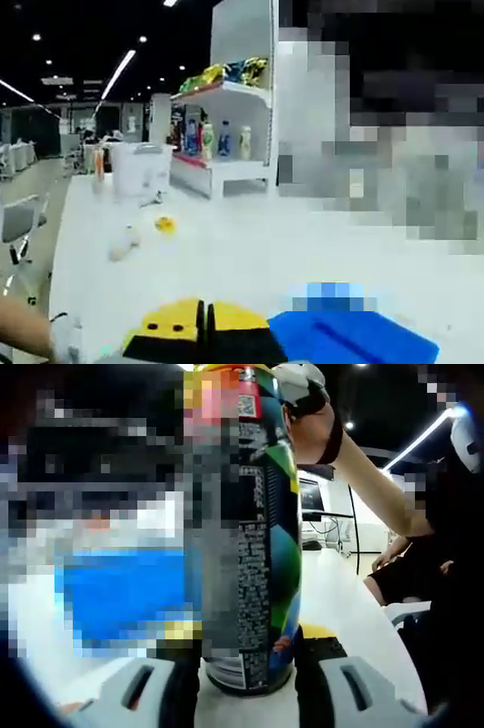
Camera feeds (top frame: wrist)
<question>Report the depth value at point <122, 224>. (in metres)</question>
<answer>0.731</answer>
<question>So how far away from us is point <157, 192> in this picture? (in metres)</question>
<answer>1.007</answer>
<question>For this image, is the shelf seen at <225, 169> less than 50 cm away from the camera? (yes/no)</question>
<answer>no</answer>
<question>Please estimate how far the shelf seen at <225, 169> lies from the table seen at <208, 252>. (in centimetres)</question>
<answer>56.6</answer>
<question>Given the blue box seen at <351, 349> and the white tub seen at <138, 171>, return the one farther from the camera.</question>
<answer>white tub</answer>
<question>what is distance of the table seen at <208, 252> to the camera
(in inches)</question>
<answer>24.2</answer>
